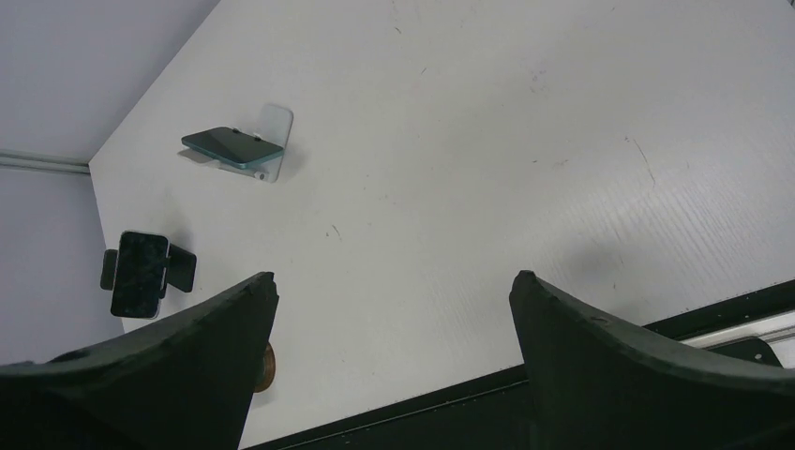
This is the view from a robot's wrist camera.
> Would the phone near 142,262 be on the left or right hand side of a person looking over the camera's shoulder?
A: left B: right
A
> Which direction, right or left, would a camera pan that heads toward the phone?
A: right B: left
B
> Which side of the image centre has room free of the black stand near 180,264, left or right?
A: right B: left
A
> A puck slides from the black stand near 180,264 horizontally toward the left border of the image. Will it go over the image's central vertical line?
A: yes B: no
B
